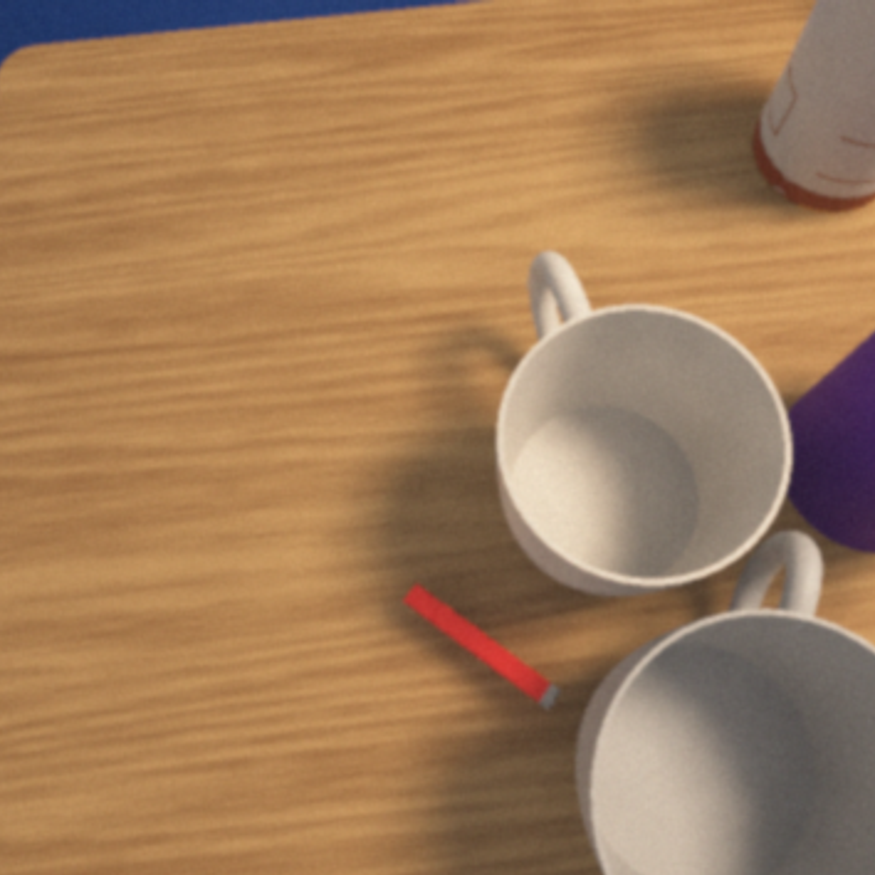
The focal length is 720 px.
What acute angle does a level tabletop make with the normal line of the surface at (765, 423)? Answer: Roughly 0 degrees.
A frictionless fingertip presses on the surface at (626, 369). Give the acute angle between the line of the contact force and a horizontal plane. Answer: Roughly 4 degrees.
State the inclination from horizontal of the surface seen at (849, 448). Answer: Roughly 89 degrees.
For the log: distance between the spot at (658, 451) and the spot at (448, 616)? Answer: Roughly 0.11 m.
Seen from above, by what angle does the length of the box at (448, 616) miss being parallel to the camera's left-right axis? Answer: Roughly 37 degrees.
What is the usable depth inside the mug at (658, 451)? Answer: Roughly 0.07 m.
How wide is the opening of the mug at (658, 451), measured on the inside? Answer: Roughly 0.08 m.
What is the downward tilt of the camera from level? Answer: Roughly 72 degrees.
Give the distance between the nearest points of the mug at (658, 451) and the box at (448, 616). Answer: Roughly 0.03 m.
